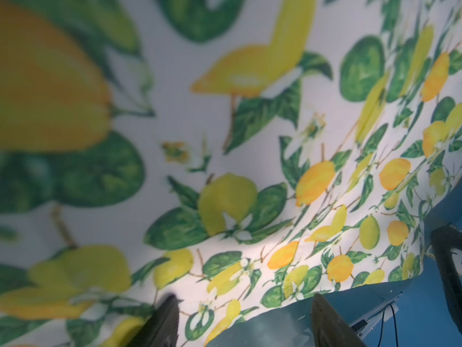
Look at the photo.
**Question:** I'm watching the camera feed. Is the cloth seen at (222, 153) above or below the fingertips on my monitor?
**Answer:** above

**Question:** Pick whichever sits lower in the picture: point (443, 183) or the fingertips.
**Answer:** the fingertips

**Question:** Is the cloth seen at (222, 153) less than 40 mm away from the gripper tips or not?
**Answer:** no

